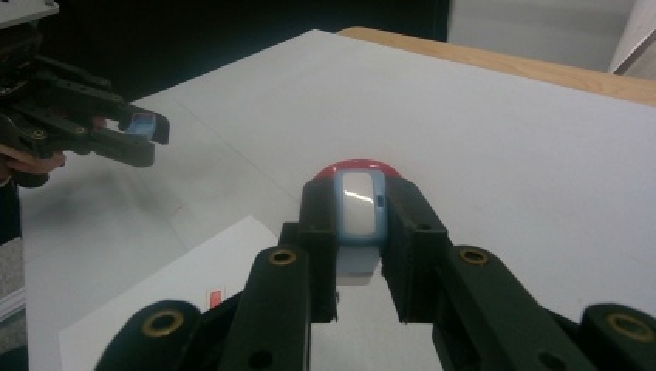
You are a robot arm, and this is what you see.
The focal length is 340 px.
1. From the camera, how far is the point at (x=359, y=209) in millimetres? Roughly is fine.
91 millimeters
2. Seen from the camera, which is farther off, the spot at (x=480, y=195) or the spot at (x=347, y=238)?
The spot at (x=480, y=195)
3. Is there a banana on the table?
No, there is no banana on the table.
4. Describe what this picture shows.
A black gripper holds a small blue-and-white object in front of something round and red, above a white tabletop with a sheet of paper on it.
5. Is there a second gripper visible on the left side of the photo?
Yes, at the left.
